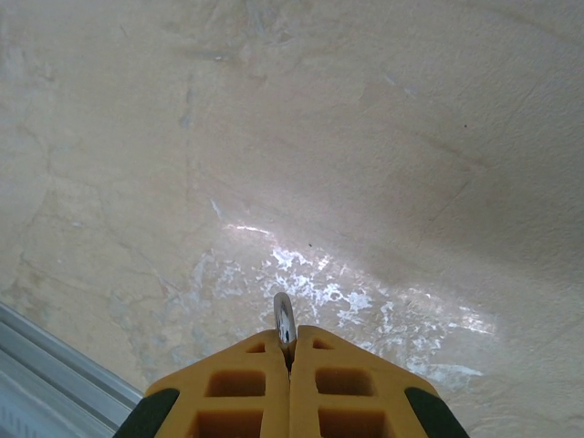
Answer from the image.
Operator: Can you measure the padlock near (285, 319) to the spot at pixel (269, 129)?
Robot: 94 millimeters
Operator: What distance separates the spot at pixel (393, 88) from the camera?
Robot: 133 millimeters
Operator: please estimate depth for the padlock near (285, 319)
Robot: 88 millimeters
Operator: The spot at pixel (180, 255) from the spot at pixel (153, 112), distance?
Robot: 75 millimeters
Operator: In this picture, how far from the camera is the spot at pixel (180, 255)?
Robot: 194 millimeters
Operator: Estimate the camera's range to the spot at pixel (294, 380).
Robot: 67 millimeters
Operator: Distance, the spot at pixel (429, 112) to the spot at pixel (413, 135)?
Robot: 9 millimeters
